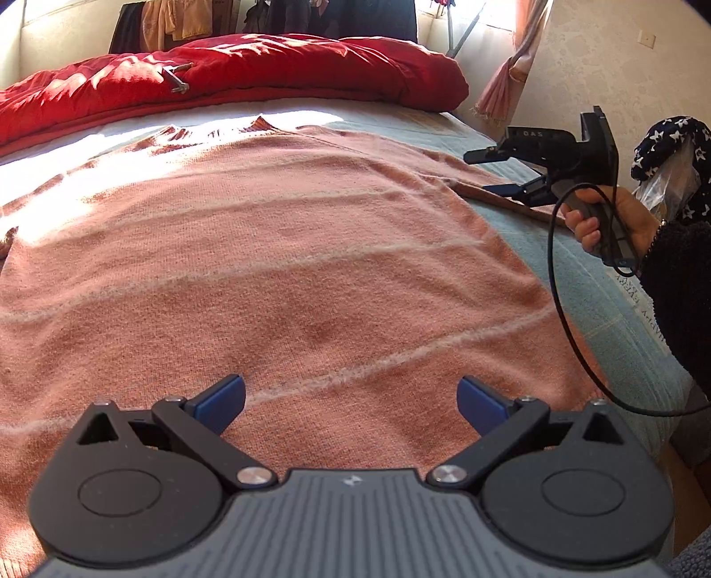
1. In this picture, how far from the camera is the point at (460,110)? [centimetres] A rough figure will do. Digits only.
196
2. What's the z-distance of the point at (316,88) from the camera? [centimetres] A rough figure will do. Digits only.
64
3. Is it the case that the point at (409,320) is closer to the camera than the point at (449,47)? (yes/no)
Yes.
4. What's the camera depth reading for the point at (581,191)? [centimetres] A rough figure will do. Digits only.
26
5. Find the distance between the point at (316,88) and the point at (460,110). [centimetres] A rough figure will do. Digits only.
178
